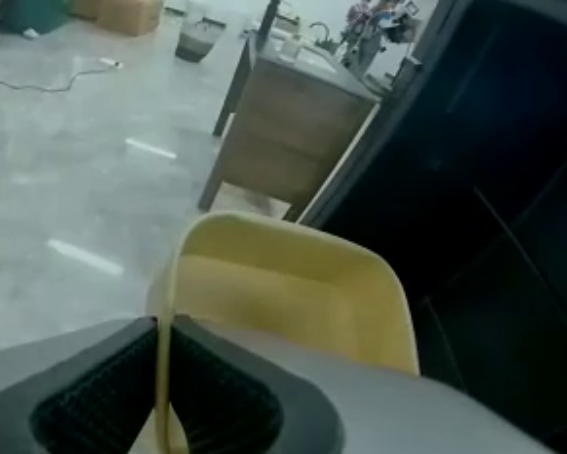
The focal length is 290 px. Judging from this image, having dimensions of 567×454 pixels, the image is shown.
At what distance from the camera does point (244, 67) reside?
1.587m

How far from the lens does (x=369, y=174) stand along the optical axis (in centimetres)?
31.7

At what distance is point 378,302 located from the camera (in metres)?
0.196

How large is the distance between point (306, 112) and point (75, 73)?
1.907 m

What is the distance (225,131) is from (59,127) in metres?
1.093

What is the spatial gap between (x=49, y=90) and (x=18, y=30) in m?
1.470

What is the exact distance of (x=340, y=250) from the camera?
0.180 m

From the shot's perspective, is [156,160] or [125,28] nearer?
[156,160]

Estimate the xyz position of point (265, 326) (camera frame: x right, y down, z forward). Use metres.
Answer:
(-0.008, 0.056, 0.170)

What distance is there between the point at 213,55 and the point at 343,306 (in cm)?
389.6

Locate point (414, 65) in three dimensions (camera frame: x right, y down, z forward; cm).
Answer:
(12.9, -13.9, 25.9)

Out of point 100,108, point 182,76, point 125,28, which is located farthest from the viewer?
point 125,28

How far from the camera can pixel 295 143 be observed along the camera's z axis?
116.6 centimetres

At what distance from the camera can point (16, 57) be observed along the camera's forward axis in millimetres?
1448

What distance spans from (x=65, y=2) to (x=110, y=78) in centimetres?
176.5

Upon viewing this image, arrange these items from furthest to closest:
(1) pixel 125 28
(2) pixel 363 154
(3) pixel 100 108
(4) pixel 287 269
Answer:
(1) pixel 125 28
(3) pixel 100 108
(2) pixel 363 154
(4) pixel 287 269

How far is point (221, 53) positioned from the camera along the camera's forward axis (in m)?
3.498

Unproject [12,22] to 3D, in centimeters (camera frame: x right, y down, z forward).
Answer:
(-249.7, -202.6, 160.8)

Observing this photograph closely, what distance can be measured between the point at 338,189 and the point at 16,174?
134.1 cm

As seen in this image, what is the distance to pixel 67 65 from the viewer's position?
5.551ft

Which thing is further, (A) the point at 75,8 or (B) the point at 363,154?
(A) the point at 75,8

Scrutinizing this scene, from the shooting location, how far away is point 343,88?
1032 millimetres

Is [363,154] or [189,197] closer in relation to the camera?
[363,154]
